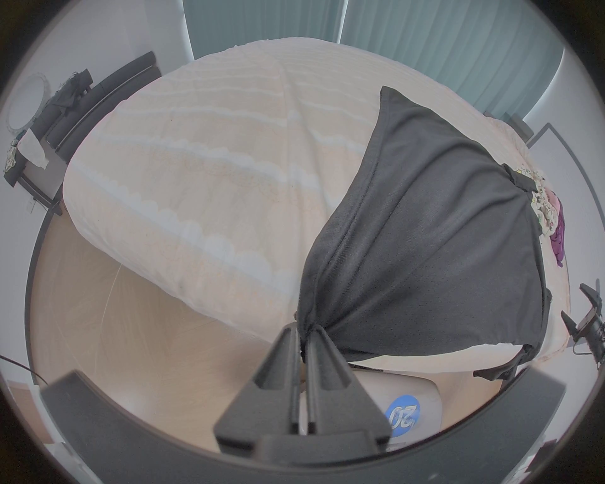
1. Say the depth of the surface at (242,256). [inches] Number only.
4.2
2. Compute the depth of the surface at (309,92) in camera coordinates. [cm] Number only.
19.7
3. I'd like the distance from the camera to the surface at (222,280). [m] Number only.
0.104
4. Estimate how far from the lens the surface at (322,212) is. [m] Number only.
0.116
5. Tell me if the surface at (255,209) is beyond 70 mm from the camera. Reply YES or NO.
YES.
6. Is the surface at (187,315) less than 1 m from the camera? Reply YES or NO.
YES.
